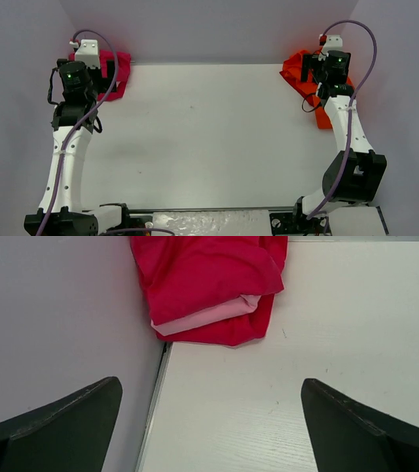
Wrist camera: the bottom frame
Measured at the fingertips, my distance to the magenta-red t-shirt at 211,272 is 0.330 m.
